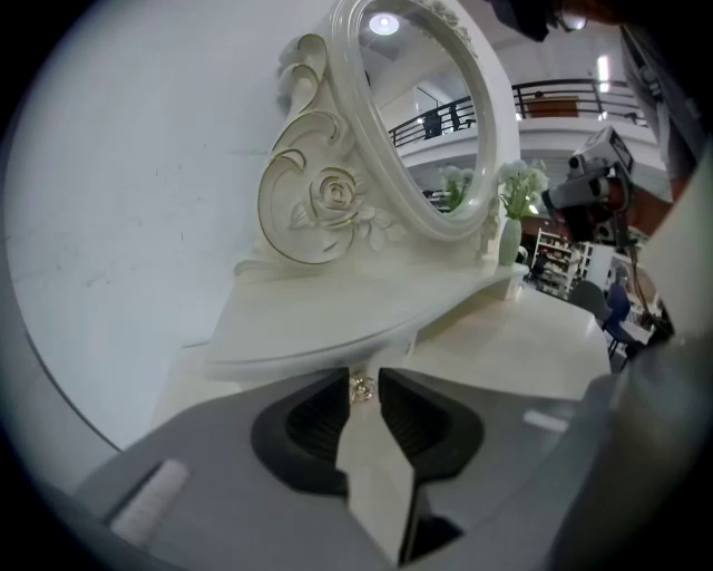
curved shelf pixel ... (335, 318)
shallower of the surface at (333, 230) and the surface at (498, 315) ... the surface at (333, 230)
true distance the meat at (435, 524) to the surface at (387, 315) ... meat not visible
